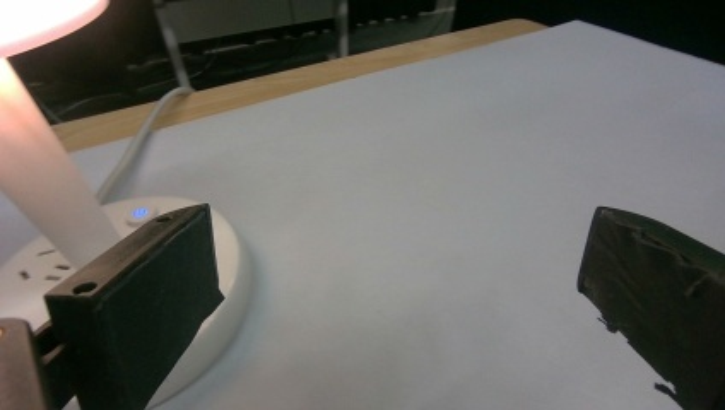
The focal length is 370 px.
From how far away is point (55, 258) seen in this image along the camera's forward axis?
0.586ft

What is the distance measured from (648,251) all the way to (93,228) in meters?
0.18

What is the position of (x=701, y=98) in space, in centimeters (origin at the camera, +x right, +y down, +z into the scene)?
(35.6, -11.1, 38.4)

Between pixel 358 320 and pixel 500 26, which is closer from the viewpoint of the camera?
pixel 358 320

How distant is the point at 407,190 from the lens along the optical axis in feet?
0.88

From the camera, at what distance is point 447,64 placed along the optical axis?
0.43m

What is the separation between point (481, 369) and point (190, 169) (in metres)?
0.24

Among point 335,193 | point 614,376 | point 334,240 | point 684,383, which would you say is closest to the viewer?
point 684,383

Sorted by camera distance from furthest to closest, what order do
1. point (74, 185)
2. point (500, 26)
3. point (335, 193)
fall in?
point (500, 26), point (335, 193), point (74, 185)

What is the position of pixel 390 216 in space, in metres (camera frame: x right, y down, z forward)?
(0.020, 0.008, 0.247)

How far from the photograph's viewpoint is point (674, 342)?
0.06 m

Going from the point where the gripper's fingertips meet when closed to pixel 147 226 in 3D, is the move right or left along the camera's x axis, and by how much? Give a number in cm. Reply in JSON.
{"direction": "left", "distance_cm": 5.7}

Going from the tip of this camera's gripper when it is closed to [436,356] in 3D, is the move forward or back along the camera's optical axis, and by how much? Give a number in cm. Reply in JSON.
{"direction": "forward", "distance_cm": 6.6}

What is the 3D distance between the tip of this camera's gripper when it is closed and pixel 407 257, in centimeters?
11.4

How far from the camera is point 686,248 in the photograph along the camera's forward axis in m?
0.06

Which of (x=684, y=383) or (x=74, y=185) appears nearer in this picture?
(x=684, y=383)

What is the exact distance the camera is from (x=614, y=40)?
1.683ft

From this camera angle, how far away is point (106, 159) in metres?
0.29

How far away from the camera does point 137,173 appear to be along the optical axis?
27.6 cm

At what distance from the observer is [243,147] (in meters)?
0.30

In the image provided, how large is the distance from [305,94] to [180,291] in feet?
1.05

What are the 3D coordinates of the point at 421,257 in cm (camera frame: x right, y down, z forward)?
(3.6, 3.2, 22.2)

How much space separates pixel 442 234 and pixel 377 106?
167 millimetres

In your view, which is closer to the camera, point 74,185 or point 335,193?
point 74,185

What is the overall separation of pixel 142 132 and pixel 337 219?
192 mm

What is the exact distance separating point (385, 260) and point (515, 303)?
75 mm

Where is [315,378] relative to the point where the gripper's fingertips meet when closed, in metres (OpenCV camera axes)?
(-0.031, 0.073, 0.057)
